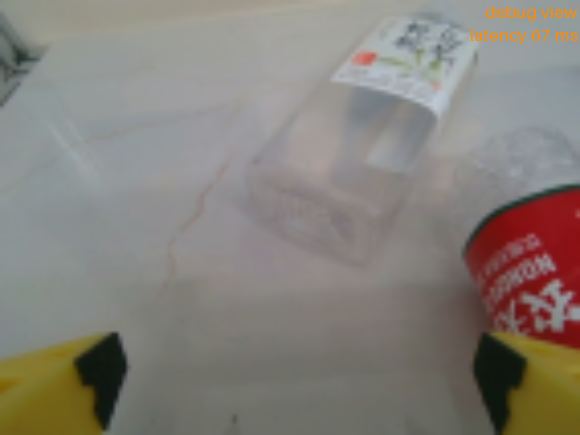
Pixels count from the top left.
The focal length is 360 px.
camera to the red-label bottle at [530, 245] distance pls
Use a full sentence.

The depth of the red-label bottle at [530, 245] is 0.111 meters.

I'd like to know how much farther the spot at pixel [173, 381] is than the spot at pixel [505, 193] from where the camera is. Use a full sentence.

The distance from the camera to the spot at pixel [173, 381] exceeds that to the spot at pixel [505, 193] by 0.023 meters.

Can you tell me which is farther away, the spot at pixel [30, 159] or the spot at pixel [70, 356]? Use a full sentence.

Between the spot at pixel [30, 159] and the spot at pixel [70, 356], the one lying at greater depth is the spot at pixel [30, 159].

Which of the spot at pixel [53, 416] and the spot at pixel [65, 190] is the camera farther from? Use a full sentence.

For the spot at pixel [53, 416] versus the spot at pixel [65, 190], the deeper object is the spot at pixel [65, 190].

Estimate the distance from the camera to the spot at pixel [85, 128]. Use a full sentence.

The depth of the spot at pixel [85, 128] is 0.269 meters.

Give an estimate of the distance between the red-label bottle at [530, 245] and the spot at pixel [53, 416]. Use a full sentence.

The vector from the red-label bottle at [530, 245] to the spot at pixel [53, 416] has a length of 0.133 meters.

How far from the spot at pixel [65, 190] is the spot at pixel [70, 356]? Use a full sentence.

The distance of the spot at pixel [70, 356] from the spot at pixel [65, 190] is about 0.186 meters.

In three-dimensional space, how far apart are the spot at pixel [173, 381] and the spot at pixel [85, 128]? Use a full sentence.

The 3D distance between the spot at pixel [173, 381] and the spot at pixel [85, 128] comes to 0.212 meters.

